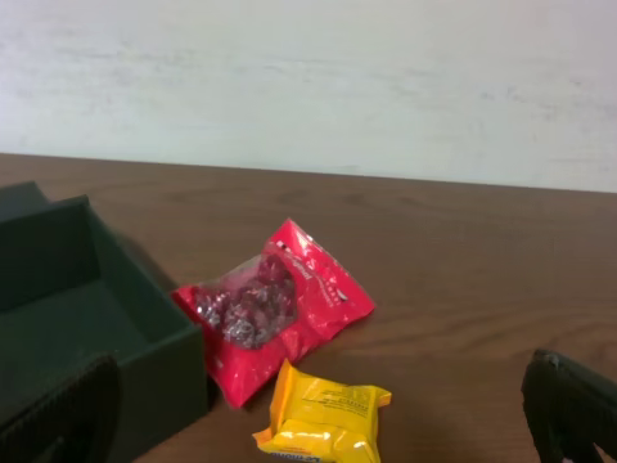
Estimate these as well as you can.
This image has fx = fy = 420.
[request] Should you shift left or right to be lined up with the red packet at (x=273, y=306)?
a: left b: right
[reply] a
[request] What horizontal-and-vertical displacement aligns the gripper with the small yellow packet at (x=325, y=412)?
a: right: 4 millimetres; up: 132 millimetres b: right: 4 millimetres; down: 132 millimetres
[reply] b
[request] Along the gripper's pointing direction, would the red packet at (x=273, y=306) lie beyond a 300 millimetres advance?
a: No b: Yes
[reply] a
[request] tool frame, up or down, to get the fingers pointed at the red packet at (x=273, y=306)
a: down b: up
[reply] a
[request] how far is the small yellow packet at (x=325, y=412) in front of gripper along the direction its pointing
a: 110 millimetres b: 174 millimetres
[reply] a
